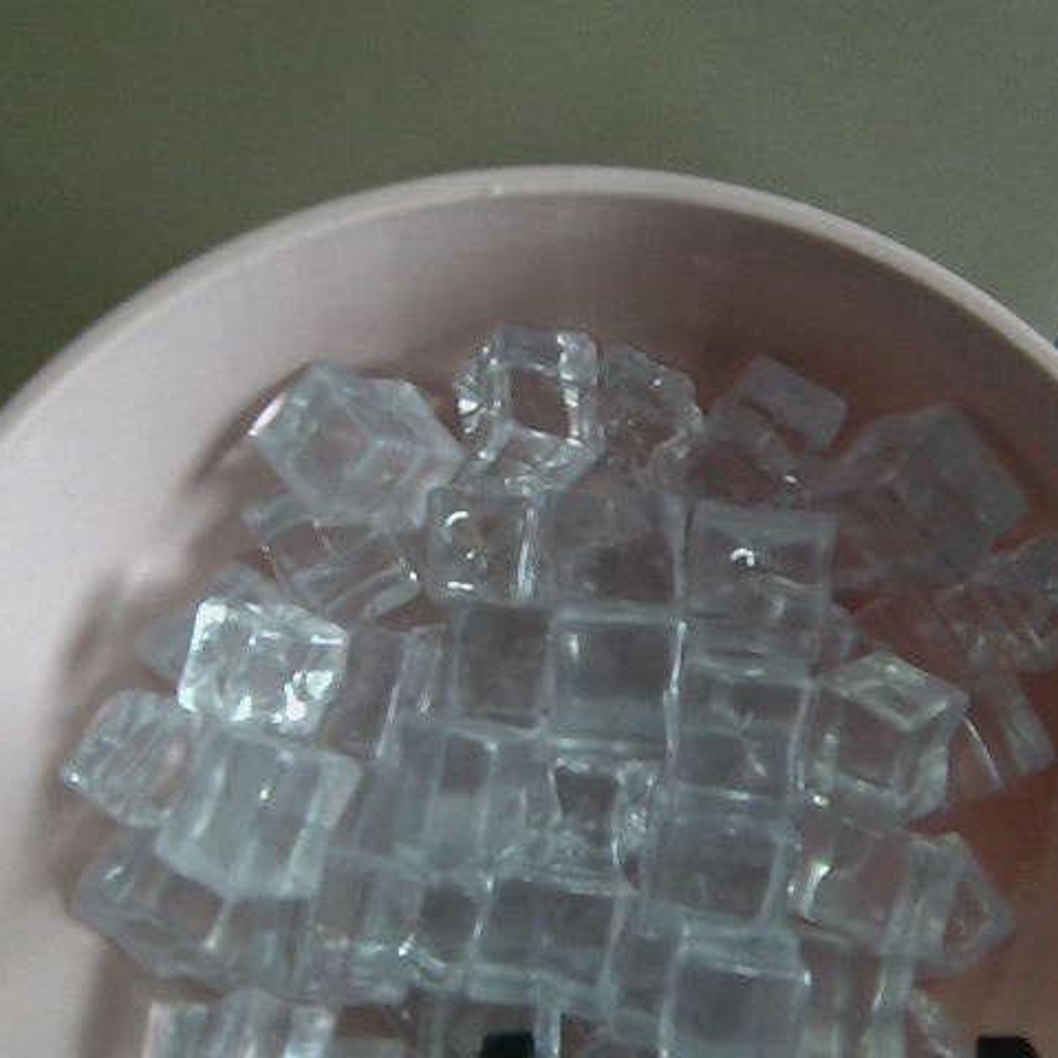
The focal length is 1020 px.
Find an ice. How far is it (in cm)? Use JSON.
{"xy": [351, 441], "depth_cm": 17.2}
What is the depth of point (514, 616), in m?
0.176
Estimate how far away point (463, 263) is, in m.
0.152
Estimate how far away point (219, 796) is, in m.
0.171
